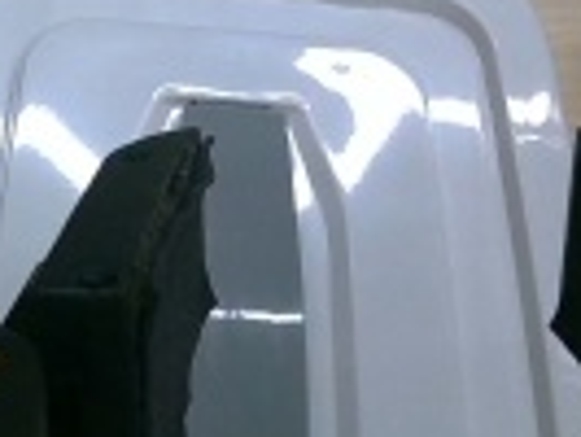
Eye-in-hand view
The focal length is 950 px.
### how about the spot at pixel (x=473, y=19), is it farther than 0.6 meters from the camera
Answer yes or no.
no

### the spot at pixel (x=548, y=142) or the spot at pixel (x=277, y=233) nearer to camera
the spot at pixel (x=277, y=233)

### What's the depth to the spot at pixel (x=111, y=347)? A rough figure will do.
0.08 meters or so.

